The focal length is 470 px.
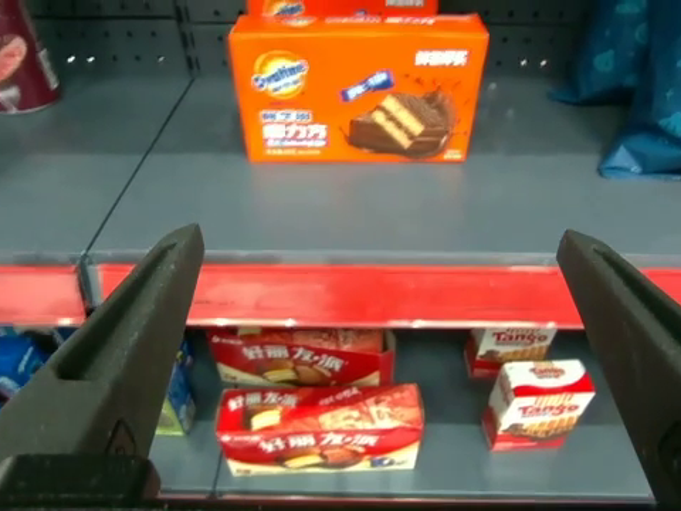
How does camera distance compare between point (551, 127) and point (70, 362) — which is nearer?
point (70, 362)

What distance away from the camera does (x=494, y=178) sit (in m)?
0.356

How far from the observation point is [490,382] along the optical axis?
2.221ft

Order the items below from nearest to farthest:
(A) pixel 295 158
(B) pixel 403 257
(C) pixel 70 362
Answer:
(C) pixel 70 362
(B) pixel 403 257
(A) pixel 295 158

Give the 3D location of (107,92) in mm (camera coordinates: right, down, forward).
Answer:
(-237, -165, 475)

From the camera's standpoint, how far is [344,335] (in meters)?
0.575

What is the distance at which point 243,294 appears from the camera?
297 millimetres

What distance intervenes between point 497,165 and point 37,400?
0.356 meters

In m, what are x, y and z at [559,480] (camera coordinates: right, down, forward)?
(0.279, 0.286, 0.582)

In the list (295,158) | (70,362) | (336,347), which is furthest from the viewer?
(336,347)

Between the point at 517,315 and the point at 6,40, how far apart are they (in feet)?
1.569

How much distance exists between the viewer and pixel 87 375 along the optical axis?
0.260ft

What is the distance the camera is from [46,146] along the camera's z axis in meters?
0.403

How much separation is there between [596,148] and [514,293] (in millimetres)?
182

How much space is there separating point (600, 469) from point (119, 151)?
0.665 m

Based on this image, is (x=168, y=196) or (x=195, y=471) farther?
(x=195, y=471)

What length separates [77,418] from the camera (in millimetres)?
69

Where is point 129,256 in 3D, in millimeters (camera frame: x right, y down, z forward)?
(-136, 0, 304)

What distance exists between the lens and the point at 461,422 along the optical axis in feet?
2.085

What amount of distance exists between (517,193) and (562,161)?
66mm

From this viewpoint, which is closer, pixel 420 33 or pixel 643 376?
pixel 643 376

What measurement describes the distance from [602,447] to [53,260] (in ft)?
2.184

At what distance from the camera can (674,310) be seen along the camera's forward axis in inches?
3.48
